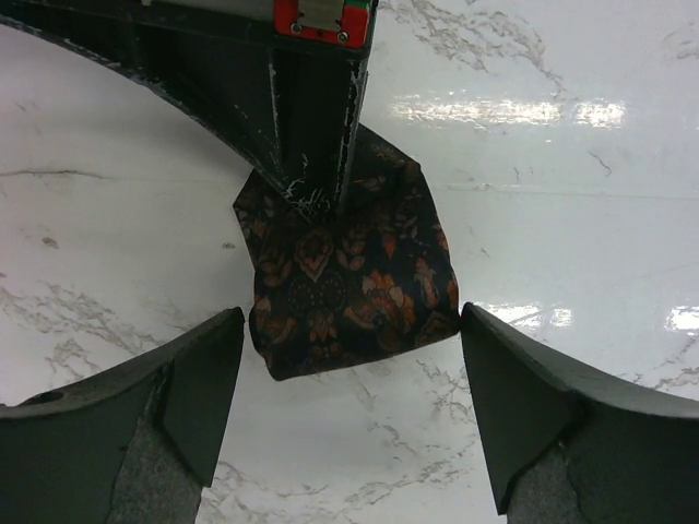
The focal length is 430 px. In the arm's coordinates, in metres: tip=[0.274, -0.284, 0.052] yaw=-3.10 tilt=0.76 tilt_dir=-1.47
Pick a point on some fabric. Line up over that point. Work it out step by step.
Fabric: at (355, 289)
Spot straight below the gripper: (351, 317)
Gap right in the picture: about 0.003 m
Gap up in the picture: about 0.013 m
Picture right, in the arm's axes = (cos(yaw), sin(yaw)) = (cos(-3.10), sin(-3.10)) = (-0.999, -0.042)
Picture up, in the arm's axes = (-sin(yaw), cos(yaw)) = (0.042, -0.999)
Move = gap right * picture right + gap up * picture up = 0.003 * (-0.999, -0.042) + 0.013 * (0.042, -0.999) = (-0.002, -0.013) m
New position = tip + move = (0.274, -0.284) + (-0.002, -0.013) = (0.272, -0.297) m
Length of the move = sqrt((-0.002)^2 + (-0.013)^2) = 0.013 m
Lined up before moving (within 0.02 m)? 0.013 < 0.02, so yes
